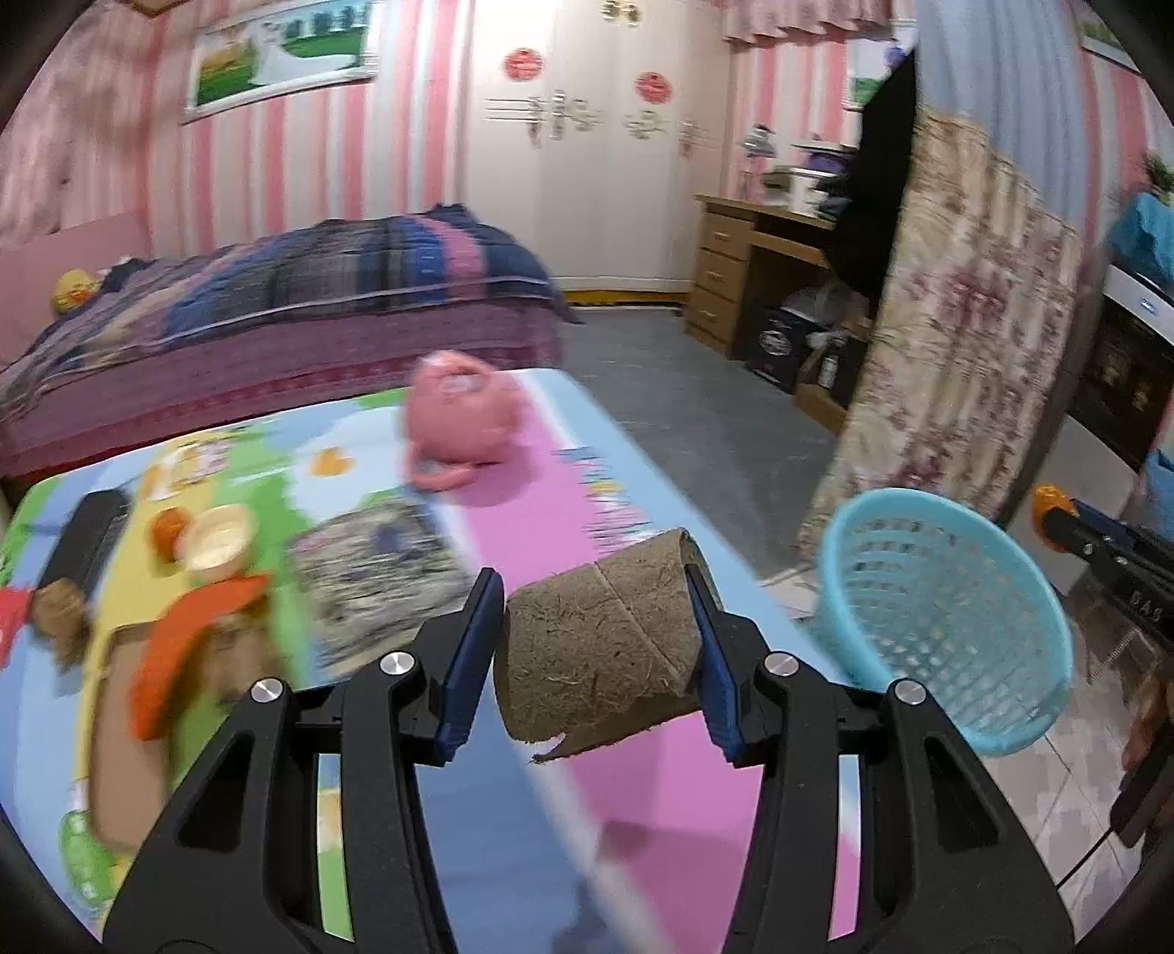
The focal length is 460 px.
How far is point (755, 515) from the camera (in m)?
1.108
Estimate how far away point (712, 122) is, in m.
2.108
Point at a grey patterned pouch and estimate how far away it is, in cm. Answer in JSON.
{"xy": [382, 573], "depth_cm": 22.6}
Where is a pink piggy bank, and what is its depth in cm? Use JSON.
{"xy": [463, 419], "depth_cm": 30.0}
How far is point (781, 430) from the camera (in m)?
1.493
